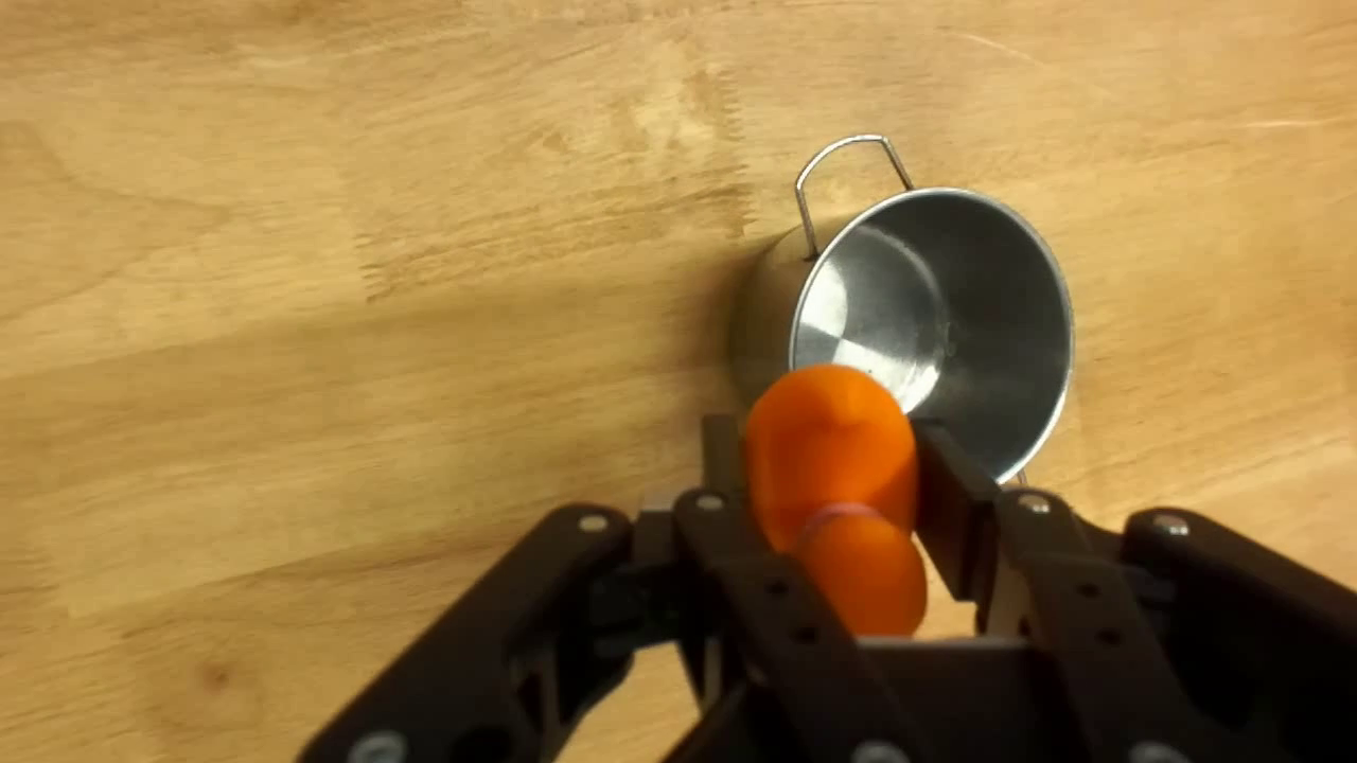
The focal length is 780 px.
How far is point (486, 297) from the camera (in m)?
0.265
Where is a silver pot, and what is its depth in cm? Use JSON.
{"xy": [926, 303], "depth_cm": 29.2}
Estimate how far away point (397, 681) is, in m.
0.087
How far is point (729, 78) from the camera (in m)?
0.276
